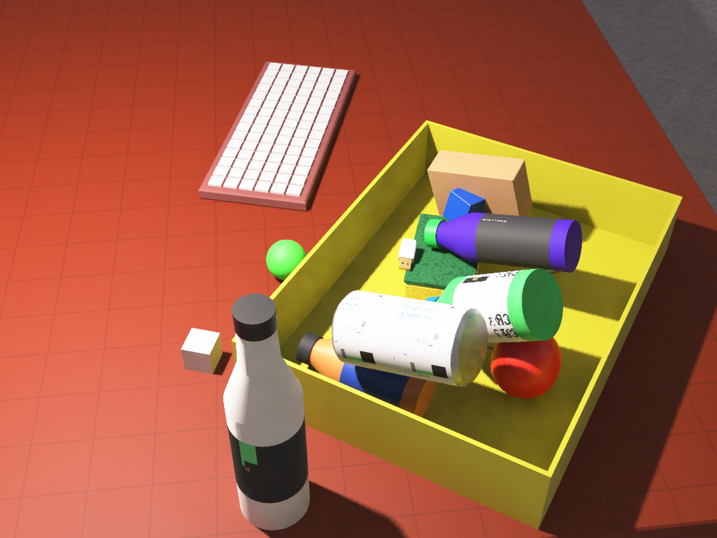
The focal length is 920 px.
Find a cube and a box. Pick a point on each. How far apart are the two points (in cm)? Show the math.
Cube: pixel (202, 350), depth: about 87.5 cm
Box: pixel (482, 181), depth: about 96.1 cm
Gap in the image plane: about 32.6 cm
Depth gap = 96.1 - 87.5 = 8.6 cm
Straight-line distance = sqrt(gap in the image plane^2 + depth gap^2) = sqrt(32.6^2 + 8.6^2) = 33.7 cm
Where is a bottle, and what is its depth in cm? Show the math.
Location: (509, 240)
Edge pixels: (425, 231), (581, 247)
Size in pixels = sqrt((581 - 425)^2 + (247 - 231)^2) = 157 px
Physical size: about 15.9 cm
Distance = focal length * physical size / size in pixels = 920 * 15.9 / 157 = 93.2 cm
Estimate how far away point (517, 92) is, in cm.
126.3
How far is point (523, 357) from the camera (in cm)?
82.2
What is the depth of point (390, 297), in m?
0.796
